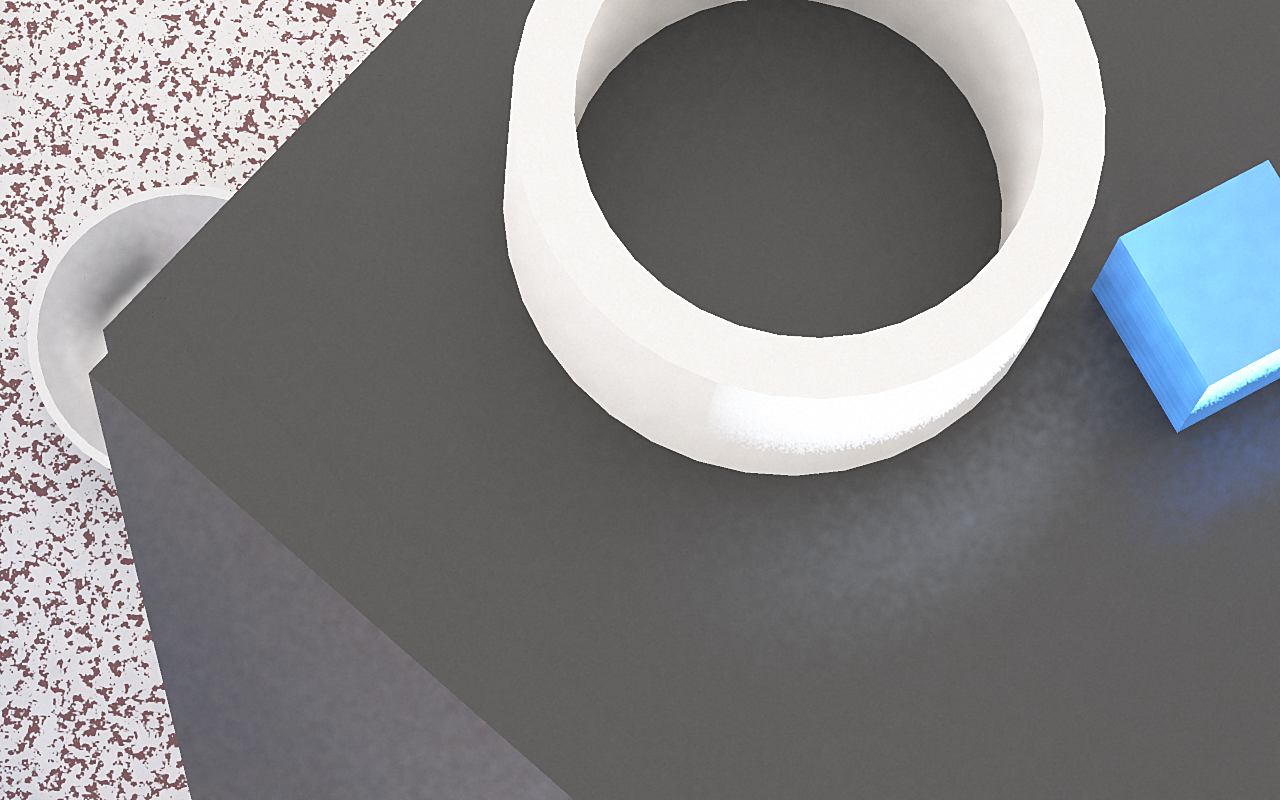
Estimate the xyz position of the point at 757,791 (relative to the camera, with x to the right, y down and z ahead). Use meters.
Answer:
(0.019, 0.065, 0.705)

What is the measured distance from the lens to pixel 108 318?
1311 millimetres

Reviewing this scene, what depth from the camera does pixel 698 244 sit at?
2.394 ft

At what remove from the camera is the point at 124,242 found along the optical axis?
1308 mm

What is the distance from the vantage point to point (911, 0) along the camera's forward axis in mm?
726

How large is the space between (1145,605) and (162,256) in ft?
2.119

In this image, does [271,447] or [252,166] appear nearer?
[271,447]

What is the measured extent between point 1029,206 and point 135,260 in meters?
0.665

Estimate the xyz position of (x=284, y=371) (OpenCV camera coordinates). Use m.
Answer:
(-0.060, -0.005, 0.719)

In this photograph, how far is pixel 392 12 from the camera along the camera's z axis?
1349 mm

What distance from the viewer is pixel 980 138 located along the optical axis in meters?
0.738

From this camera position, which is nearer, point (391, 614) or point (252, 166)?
point (391, 614)

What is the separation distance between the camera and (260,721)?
2.941 ft

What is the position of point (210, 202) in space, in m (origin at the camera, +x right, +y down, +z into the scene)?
(-0.132, -0.060, 1.304)

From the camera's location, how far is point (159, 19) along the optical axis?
134.4 cm

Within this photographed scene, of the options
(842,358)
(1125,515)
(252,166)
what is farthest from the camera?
(252,166)

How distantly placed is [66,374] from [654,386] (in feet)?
2.071

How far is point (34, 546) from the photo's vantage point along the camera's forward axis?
1.296m

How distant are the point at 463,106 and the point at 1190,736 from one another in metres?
0.164

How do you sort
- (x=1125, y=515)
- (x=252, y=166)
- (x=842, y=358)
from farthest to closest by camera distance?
(x=252, y=166)
(x=1125, y=515)
(x=842, y=358)

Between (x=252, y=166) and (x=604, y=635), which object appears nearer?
(x=604, y=635)

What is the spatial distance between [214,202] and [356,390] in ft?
1.946

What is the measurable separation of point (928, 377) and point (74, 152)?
0.696 metres
